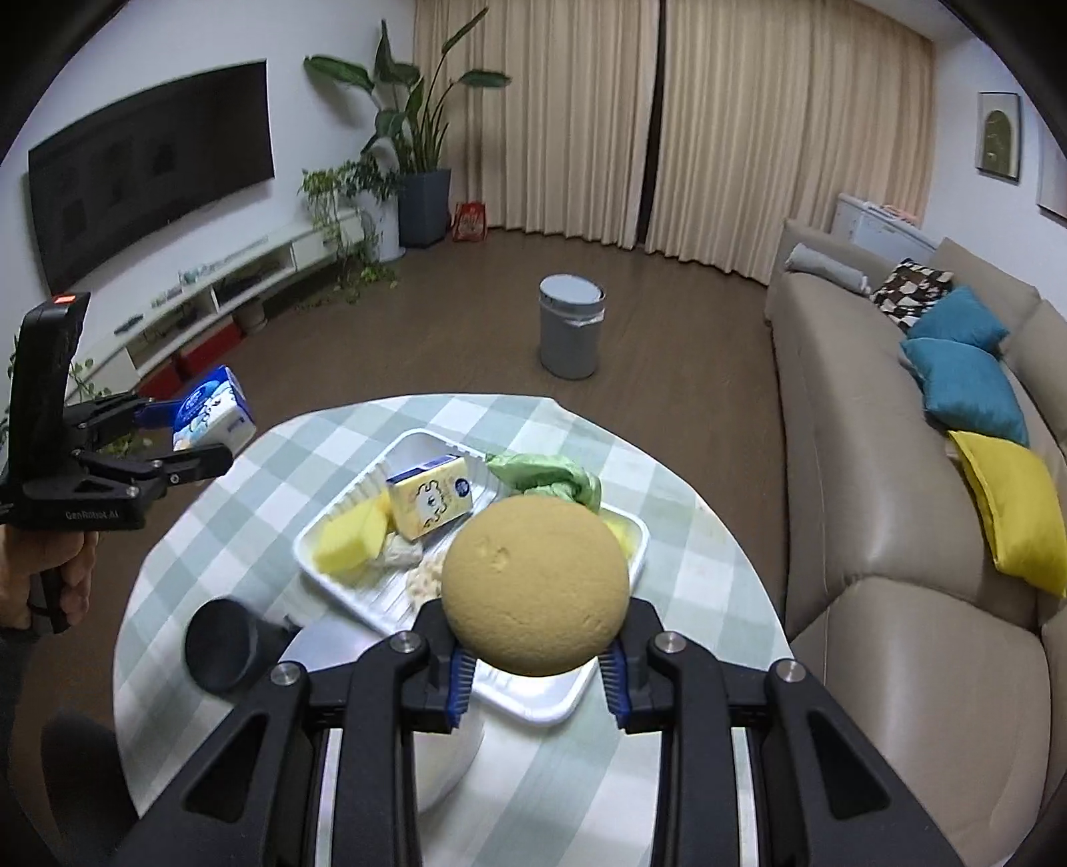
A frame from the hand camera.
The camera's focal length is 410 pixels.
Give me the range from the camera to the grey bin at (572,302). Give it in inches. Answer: ~44.4 in
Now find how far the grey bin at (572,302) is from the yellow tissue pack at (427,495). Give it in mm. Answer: ~951 mm
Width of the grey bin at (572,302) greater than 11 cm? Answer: yes
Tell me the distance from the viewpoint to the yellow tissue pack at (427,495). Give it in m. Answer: ~0.342 m
